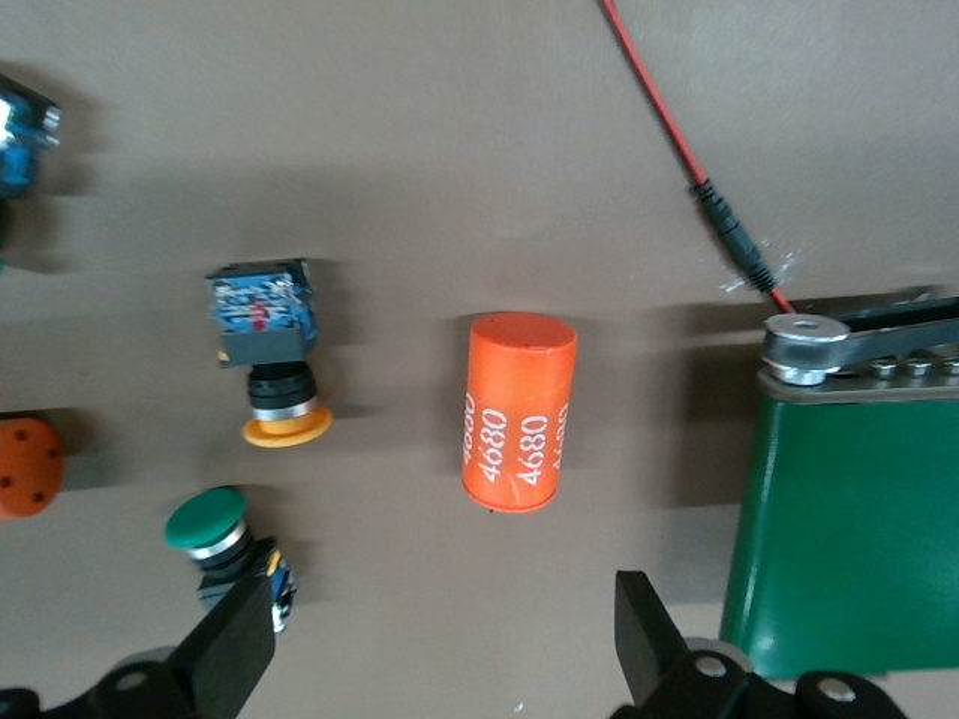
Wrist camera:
To move the green button at (x=204, y=517) farther from the middle of the picture, which way would it have to go, right or left? -> left
When the green button at (x=204, y=517) is dragged toward the photo's centre, which side of it leads, left or right? -> right
